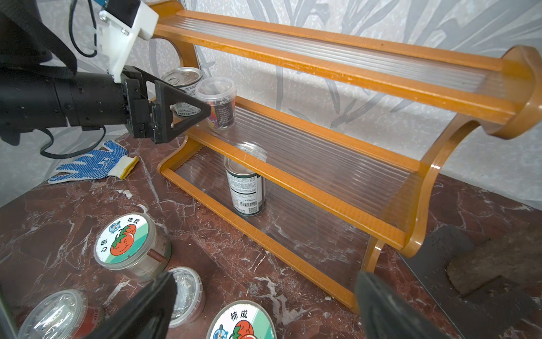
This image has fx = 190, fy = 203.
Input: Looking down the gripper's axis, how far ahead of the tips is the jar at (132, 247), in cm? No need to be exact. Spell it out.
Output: fifteen centimetres
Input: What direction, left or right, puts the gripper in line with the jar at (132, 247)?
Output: left
